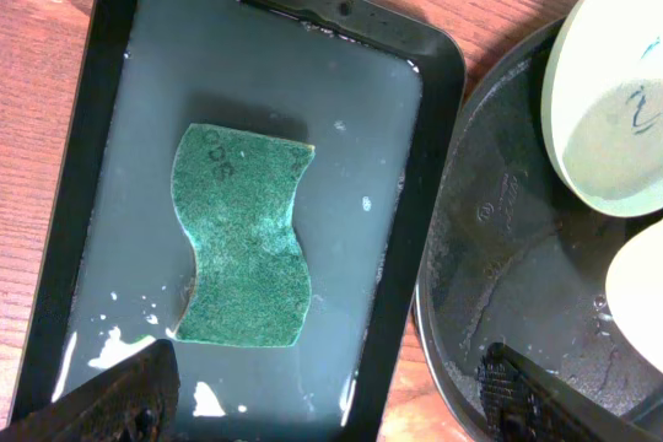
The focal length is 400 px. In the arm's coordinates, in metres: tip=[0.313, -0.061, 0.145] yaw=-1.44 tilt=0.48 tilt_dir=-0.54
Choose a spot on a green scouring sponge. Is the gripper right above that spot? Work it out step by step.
Green scouring sponge: at (242, 233)
Going straight down, the gripper lands at: (255, 264)
Error right in the picture ≈ -0.007 m
Error up in the picture ≈ 0.017 m
Picture right, in the arm's axes = (cos(yaw), sin(yaw)) = (cos(-1.44), sin(-1.44)) = (0.130, -0.991)
Picture up, in the arm's axes = (-sin(yaw), cos(yaw)) = (0.991, 0.130)
Move = error right × picture right + error up × picture up = -0.007 × (0.130, -0.991) + 0.017 × (0.991, 0.130) = (0.016, 0.009) m
New position = tip + move = (0.313, -0.061) + (0.016, 0.009) = (0.329, -0.052) m
Distance to move = √(0.016² + 0.009²) = 0.018 m
Lined up (within 0.02 m)? 0.018 < 0.02, so yes
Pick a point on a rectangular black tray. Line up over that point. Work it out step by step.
Rectangular black tray: at (425, 161)
Going straight down, the gripper lands at: (255, 264)
Error right in the picture ≈ 0.106 m
Error up in the picture ≈ 0.059 m
Picture right, in the arm's axes = (cos(yaw), sin(yaw)) = (cos(-1.44), sin(-1.44)) = (0.130, -0.991)
Picture up, in the arm's axes = (-sin(yaw), cos(yaw)) = (0.991, 0.130)
Move = error right × picture right + error up × picture up = 0.106 × (0.130, -0.991) + 0.059 × (0.991, 0.130) = (0.072, -0.097) m
New position = tip + move = (0.313, -0.061) + (0.072, -0.097) = (0.385, -0.158) m
Distance to move = √(0.072² + (-0.097)²) = 0.121 m
Lined up before the move (within 0.02 m)? 0.121 ≥ 0.02, so no
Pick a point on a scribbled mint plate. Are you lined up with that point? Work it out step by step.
Scribbled mint plate: at (628, 103)
Going straight down, the gripper lands at: (255, 264)
Error right in the picture ≈ 0.274 m
Error up in the picture ≈ 0.106 m
Picture right, in the arm's axes = (cos(yaw), sin(yaw)) = (cos(-1.44), sin(-1.44)) = (0.130, -0.991)
Picture up, in the arm's axes = (-sin(yaw), cos(yaw)) = (0.991, 0.130)
Move = error right × picture right + error up × picture up = 0.274 × (0.130, -0.991) + 0.106 × (0.991, 0.130) = (0.141, -0.258) m
New position = tip + move = (0.313, -0.061) + (0.141, -0.258) = (0.454, -0.319) m
Distance to move = √(0.141² + (-0.258)²) = 0.294 m
Lined up (within 0.02 m)? 0.294 ≥ 0.02, so no
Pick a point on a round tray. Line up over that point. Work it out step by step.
Round tray: at (511, 247)
Going straight down, the gripper lands at: (255, 264)
Error right in the picture ≈ 0.188 m
Error up in the picture ≈ 0.000 m
Picture right, in the arm's axes = (cos(yaw), sin(yaw)) = (cos(-1.44), sin(-1.44)) = (0.130, -0.991)
Picture up, in the arm's axes = (-sin(yaw), cos(yaw)) = (0.991, 0.130)
Move = error right × picture right + error up × picture up = 0.188 × (0.130, -0.991) + 0.000 × (0.991, 0.130) = (0.024, -0.186) m
New position = tip + move = (0.313, -0.061) + (0.024, -0.186) = (0.337, -0.247) m
Distance to move = √(0.024² + (-0.186)²) = 0.188 m
Lined up before the move (within 0.02 m)? 0.188 ≥ 0.02, so no
